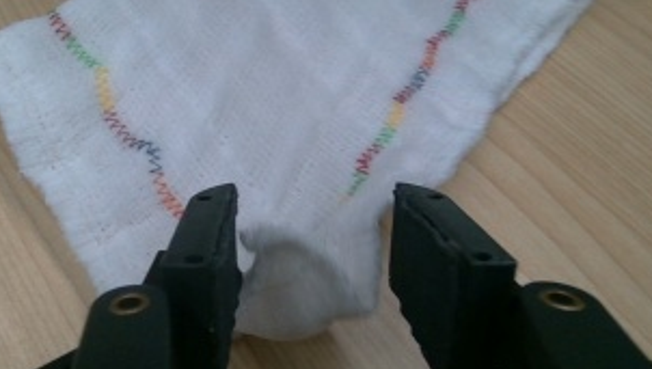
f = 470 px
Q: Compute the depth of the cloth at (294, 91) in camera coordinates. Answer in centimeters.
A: Maybe 15.9 cm.
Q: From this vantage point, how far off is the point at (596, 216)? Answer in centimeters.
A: 16.5 cm.
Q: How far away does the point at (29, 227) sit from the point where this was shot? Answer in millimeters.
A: I'd estimate 126 mm.
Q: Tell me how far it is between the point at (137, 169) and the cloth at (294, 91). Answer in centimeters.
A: About 6.1 cm.
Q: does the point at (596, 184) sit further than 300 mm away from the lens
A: no
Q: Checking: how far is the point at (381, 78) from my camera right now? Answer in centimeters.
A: 16.9 cm from the camera.
